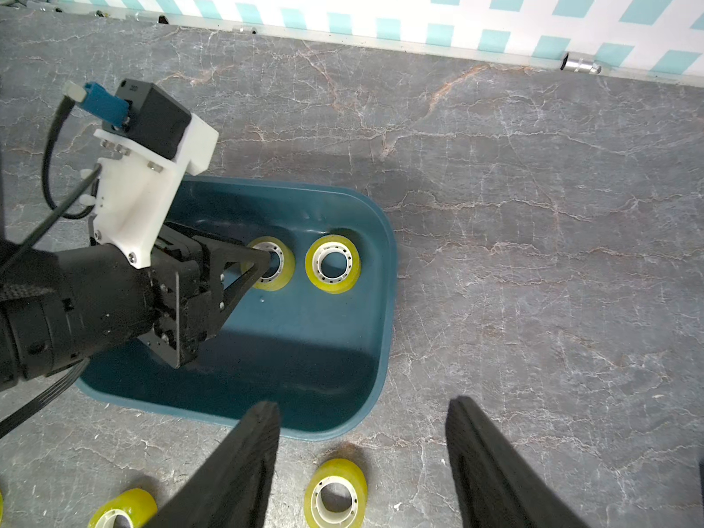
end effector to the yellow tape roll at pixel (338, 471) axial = 2.9 in
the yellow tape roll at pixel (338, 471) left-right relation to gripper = Left
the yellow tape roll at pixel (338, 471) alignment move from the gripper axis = Left by 0.8 in, then down by 6.1 in
